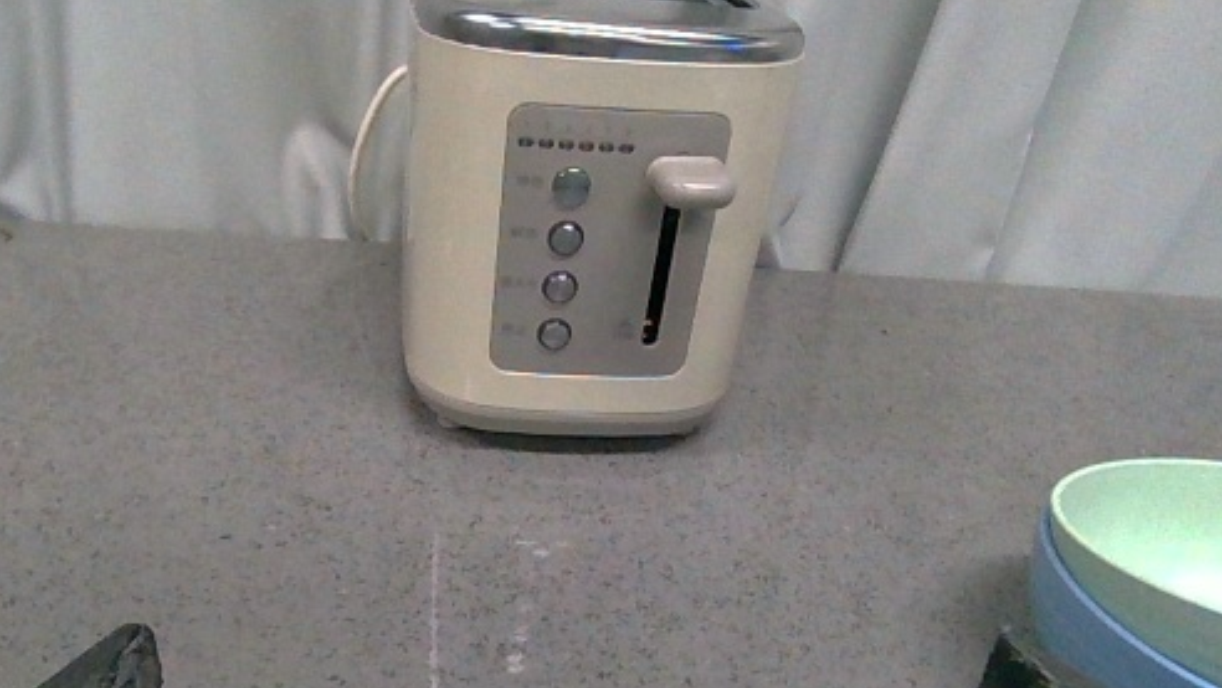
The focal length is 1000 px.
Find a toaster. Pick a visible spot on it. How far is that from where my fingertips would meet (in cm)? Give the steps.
Where the fingertips would meet: at (568, 659), depth ≈ 10.2 cm
Toaster: at (599, 90), depth ≈ 37.4 cm
Forward = object depth − fingertip depth = 37.4 − 10.2 = 27.2 cm
Right of the fingertips ≈ 3.9 cm
Down from the fingertips ≈ -16.6 cm
Straight-line distance = √(forward² + right² + down²) = √(27.2² + 3.9² + (-16.6)²) = 32.1 cm
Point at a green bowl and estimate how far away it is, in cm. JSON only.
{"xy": [1161, 537], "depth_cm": 37.7}
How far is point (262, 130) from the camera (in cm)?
65.8
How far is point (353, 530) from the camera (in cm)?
41.0
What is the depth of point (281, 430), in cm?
47.0
